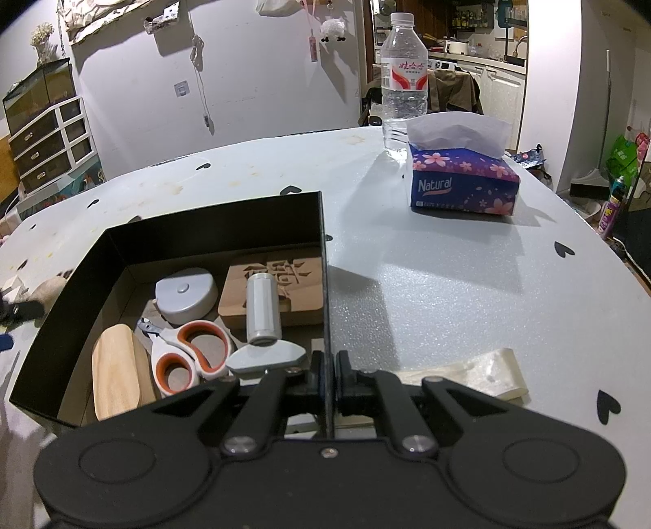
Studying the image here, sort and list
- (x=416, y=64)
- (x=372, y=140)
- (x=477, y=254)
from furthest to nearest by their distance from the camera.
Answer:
(x=372, y=140) → (x=416, y=64) → (x=477, y=254)

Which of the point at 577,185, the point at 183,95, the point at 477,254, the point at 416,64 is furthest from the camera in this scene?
the point at 577,185

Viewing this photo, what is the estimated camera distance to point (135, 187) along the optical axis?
45.5 cm

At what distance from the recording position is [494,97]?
1511mm

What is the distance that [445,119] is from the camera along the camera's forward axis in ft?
0.86

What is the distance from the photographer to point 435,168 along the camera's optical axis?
0.869 ft

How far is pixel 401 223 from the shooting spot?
288 millimetres

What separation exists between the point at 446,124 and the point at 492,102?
190.4cm

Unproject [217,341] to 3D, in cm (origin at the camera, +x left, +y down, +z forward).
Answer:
(8.0, 4.1, 19.9)

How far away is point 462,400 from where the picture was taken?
0.07 m

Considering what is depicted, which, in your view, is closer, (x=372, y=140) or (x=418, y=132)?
(x=418, y=132)

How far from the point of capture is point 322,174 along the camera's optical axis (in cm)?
38.7

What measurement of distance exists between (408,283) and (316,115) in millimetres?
997

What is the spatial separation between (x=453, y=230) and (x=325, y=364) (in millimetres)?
219

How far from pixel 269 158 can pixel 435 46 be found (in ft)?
8.98

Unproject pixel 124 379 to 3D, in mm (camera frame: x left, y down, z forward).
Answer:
(130, 61, 149)

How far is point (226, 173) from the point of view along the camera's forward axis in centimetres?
42.8

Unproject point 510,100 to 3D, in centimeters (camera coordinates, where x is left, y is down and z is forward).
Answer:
(-109.5, -111.1, 137.0)

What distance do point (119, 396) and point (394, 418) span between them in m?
0.17

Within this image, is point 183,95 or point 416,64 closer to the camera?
point 416,64

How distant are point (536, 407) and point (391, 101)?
0.40m

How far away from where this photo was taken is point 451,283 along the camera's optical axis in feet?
0.74
